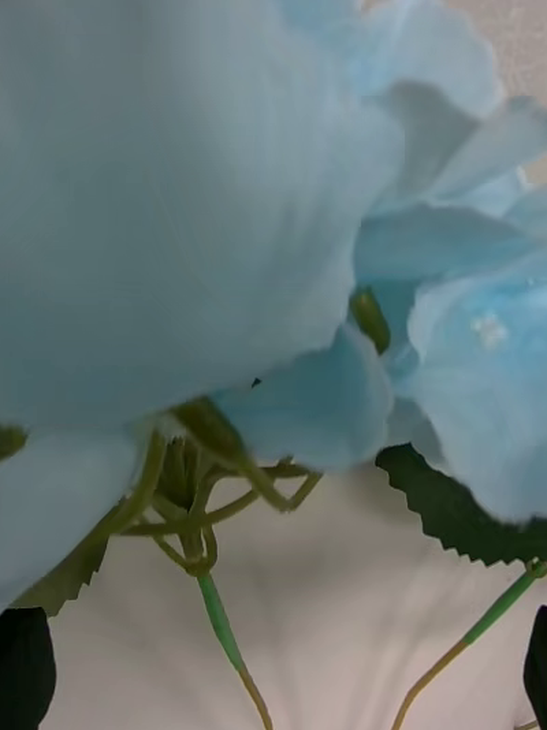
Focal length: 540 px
(1) What's the camera depth reading for the stem at 229,632? Report lengths in inches. Number only.
Solution: 7.2
(2) What's the camera depth reading for the spot at pixel 279,686? Report lengths in inches. Number only.
Solution: 8.2
(3) What's the camera depth reading for the spot at pixel 168,599? Report lengths in inches. Number only.
Solution: 6.5
(4) What's the camera depth reading for the spot at pixel 498,30? Report lengths in inches. Number only.
Solution: 5.0
(5) What's the camera depth reading for the spot at pixel 200,670? Report lengths in inches. Number only.
Solution: 7.4
(6) What's the camera depth reading for the spot at pixel 421,637? Report lengths in inches. Number only.
Solution: 9.3
(7) Find the depth of the spot at pixel 543,79. Report lengths in inches. Number only.
Solution: 5.4
(8) Tell me the distance from the viewpoint to the spot at pixel 508,528. Report lengths in inches. Number only.
Solution: 5.7
